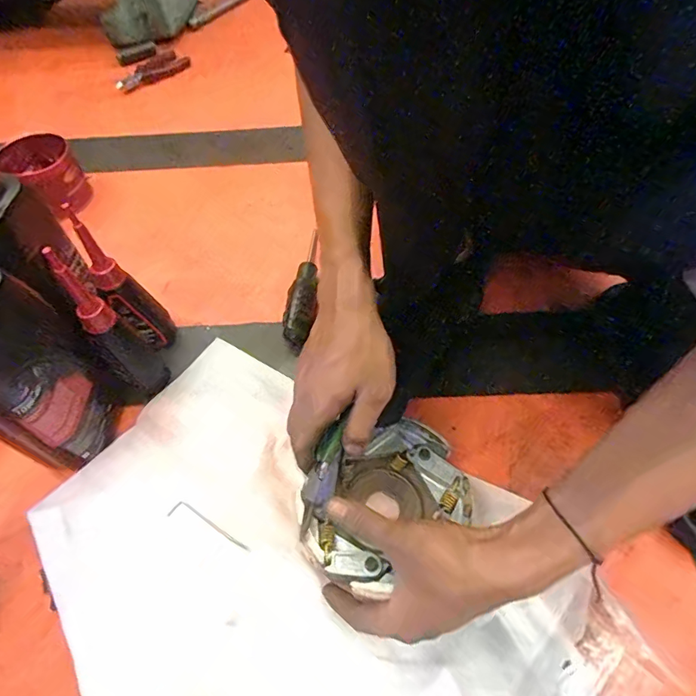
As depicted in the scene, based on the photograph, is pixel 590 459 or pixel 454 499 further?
pixel 454 499

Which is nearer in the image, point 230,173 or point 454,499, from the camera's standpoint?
point 454,499

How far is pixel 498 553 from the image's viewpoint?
10.96 inches

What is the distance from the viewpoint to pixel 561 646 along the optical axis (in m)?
0.34

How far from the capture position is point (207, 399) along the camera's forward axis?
458mm

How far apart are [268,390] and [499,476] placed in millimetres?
234

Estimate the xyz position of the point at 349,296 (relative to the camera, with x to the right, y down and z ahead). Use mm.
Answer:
(0, -39, 337)

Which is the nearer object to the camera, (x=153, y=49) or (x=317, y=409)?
(x=317, y=409)

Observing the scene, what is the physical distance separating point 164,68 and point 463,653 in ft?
3.40

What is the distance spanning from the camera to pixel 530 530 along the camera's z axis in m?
0.28

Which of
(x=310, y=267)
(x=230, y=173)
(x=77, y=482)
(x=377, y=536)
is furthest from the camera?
(x=230, y=173)

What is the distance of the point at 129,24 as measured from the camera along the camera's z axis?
0.83 metres

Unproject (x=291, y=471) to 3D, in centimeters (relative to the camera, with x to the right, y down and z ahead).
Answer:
(-5.3, 11.2, 42.4)

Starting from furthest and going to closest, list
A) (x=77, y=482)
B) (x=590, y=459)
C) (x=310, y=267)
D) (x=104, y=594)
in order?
1. (x=310, y=267)
2. (x=77, y=482)
3. (x=104, y=594)
4. (x=590, y=459)

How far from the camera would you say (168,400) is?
45.3 cm

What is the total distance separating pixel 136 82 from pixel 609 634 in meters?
1.02

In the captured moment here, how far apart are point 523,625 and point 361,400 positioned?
0.20m

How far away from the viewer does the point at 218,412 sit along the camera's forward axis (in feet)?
1.49

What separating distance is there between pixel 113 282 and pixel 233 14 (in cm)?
87.2

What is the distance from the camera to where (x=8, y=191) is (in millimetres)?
335

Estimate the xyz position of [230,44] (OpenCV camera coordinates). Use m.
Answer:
(-0.261, -0.673, 0.941)

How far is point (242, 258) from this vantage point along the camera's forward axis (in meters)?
0.58

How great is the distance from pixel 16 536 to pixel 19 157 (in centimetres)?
50.5
